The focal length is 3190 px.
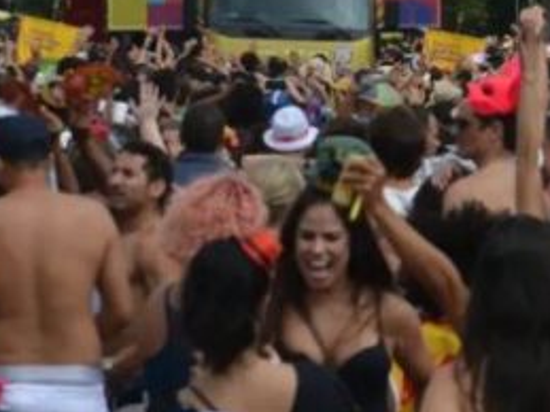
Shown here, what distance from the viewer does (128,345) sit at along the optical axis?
344 inches

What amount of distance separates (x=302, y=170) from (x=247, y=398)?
393 cm

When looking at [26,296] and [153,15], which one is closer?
[26,296]

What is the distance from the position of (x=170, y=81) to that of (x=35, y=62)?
20.1 ft

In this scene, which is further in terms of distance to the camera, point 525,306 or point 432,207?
point 432,207

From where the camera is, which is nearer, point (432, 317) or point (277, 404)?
point (277, 404)

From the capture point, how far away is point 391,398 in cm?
803

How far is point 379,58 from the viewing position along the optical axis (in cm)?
3333

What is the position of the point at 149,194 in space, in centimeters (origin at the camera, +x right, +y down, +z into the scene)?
(-41, -4, 1050)

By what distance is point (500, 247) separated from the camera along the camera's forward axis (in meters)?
6.59

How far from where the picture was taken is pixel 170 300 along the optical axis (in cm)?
816

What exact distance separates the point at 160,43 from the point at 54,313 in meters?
18.4

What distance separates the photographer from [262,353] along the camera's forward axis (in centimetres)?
712

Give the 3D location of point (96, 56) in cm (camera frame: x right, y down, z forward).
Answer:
(-141, -119, 2529)

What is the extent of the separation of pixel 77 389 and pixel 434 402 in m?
2.45

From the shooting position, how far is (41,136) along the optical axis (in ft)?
29.6

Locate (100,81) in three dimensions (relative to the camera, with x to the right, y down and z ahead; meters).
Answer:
(-0.74, -0.53, 13.55)

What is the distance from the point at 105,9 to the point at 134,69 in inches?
529

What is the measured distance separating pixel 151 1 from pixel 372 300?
2705cm

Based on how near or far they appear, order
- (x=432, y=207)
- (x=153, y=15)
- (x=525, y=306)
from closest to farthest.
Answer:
(x=525, y=306) → (x=432, y=207) → (x=153, y=15)

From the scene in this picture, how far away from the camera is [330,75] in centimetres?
2637

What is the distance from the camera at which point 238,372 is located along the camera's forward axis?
6.94 m

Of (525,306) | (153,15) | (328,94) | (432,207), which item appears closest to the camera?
(525,306)
